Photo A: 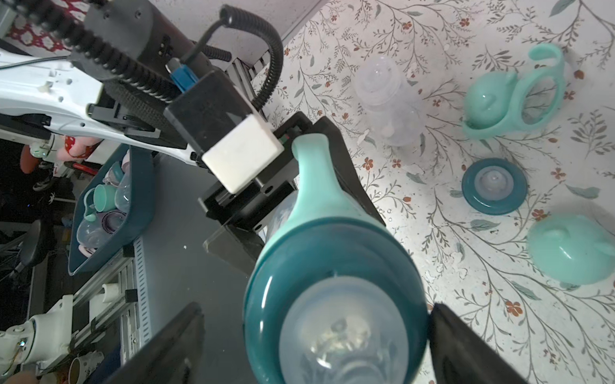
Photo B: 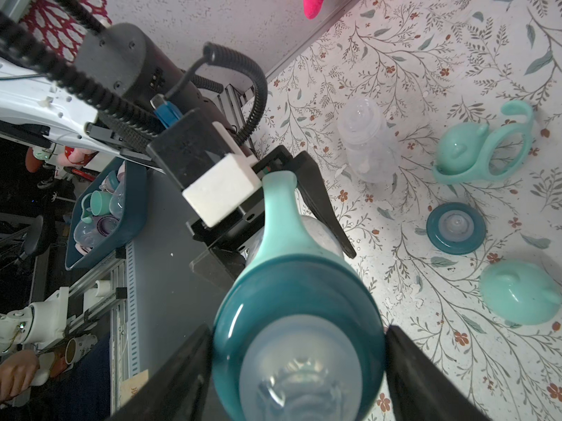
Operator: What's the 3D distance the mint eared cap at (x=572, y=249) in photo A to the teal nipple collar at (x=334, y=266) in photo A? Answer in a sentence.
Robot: I get 0.30 metres.
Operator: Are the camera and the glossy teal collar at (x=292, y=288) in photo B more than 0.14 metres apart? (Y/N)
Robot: N
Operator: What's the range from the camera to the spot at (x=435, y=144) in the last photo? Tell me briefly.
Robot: Estimated at 0.35 metres.
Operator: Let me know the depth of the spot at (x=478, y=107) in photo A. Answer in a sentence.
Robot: The depth is 0.32 metres.
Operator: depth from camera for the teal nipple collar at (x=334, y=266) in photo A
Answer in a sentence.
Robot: It's roughly 0.08 metres from the lens.
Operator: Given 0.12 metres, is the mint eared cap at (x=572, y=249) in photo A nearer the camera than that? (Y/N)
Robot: N
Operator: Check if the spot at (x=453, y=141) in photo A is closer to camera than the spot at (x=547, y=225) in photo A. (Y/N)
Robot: N
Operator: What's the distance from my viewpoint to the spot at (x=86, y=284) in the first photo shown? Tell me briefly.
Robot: 0.80 metres or so.
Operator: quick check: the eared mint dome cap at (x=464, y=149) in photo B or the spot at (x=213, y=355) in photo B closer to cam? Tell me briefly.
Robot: Closer: the spot at (x=213, y=355) in photo B
